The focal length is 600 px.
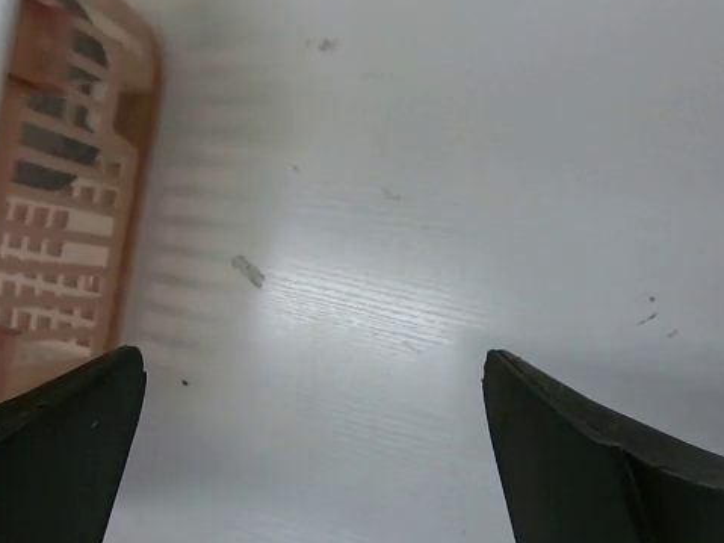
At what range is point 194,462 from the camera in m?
0.426

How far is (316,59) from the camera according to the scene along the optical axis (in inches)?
16.57

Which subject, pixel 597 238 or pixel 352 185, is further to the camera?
pixel 352 185

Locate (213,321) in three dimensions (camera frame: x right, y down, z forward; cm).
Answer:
(-10.9, 3.7, 43.0)

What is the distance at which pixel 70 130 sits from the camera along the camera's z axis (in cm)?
36.4

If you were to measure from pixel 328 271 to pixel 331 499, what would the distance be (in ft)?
0.501

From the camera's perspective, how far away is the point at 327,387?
0.398 metres

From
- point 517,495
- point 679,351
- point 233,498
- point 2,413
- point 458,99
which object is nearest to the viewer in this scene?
point 2,413

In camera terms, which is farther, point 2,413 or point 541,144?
point 541,144

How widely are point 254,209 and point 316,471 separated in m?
0.188

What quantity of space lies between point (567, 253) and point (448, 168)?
0.091 metres

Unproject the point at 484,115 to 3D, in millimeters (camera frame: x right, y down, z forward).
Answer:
(77, -98, 380)

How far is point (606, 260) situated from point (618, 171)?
0.172 feet

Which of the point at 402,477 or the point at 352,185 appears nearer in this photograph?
the point at 402,477

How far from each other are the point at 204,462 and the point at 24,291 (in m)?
0.173

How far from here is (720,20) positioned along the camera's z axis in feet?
1.122

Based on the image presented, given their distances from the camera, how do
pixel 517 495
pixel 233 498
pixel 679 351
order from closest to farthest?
pixel 517 495, pixel 679 351, pixel 233 498

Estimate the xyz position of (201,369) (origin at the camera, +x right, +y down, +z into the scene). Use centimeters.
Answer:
(-11.8, 7.2, 43.0)

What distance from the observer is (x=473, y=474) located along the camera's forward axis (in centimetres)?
36.3

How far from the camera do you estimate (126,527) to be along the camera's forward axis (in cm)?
44.1

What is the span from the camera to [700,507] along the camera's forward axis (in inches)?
2.44

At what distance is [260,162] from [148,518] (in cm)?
27.9

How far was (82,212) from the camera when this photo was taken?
39.0 centimetres
